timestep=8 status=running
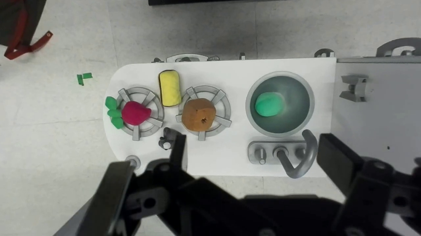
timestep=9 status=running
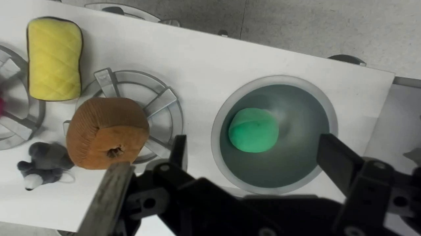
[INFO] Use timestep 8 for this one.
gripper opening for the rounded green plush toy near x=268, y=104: 0.07 m
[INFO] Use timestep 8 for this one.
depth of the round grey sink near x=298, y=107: 0.60 m
